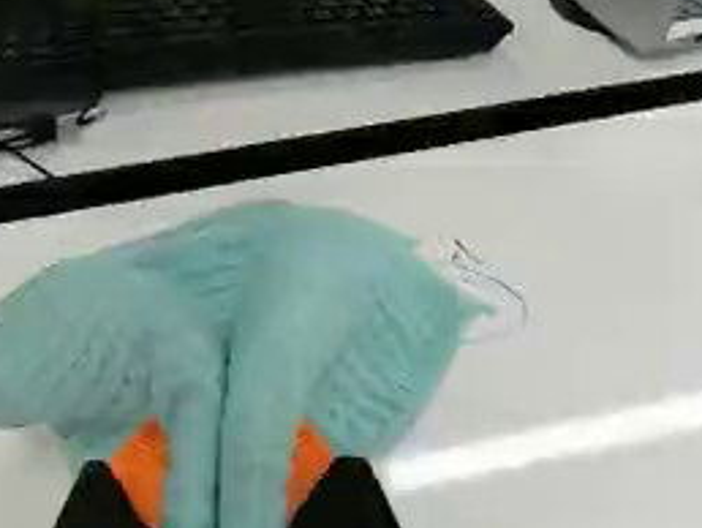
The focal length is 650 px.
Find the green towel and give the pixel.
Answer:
(268,303)

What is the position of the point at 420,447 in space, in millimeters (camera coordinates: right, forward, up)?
(30, 297, -83)

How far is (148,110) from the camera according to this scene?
1.411 ft

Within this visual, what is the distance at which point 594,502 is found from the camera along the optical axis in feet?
0.961

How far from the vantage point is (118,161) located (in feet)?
1.285

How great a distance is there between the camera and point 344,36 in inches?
18.31

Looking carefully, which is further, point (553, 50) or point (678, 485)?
point (553, 50)

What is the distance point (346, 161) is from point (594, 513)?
0.257 metres

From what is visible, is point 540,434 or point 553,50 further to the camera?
point 553,50

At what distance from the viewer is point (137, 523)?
0.121 metres

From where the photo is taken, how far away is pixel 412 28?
483 millimetres

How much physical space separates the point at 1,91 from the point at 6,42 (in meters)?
0.035

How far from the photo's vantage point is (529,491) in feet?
0.955

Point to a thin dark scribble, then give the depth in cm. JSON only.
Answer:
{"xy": [491, 292], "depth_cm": 36.8}

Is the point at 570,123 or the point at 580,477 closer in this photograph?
the point at 580,477

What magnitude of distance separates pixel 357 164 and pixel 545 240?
4.67 inches

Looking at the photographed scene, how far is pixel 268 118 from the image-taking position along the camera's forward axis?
44.0 cm

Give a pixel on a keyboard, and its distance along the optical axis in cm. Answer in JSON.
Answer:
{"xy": [186, 25], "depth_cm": 44.4}

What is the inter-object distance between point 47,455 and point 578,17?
0.509 metres

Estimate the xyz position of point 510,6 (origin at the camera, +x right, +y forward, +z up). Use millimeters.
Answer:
(120, 571, 201)
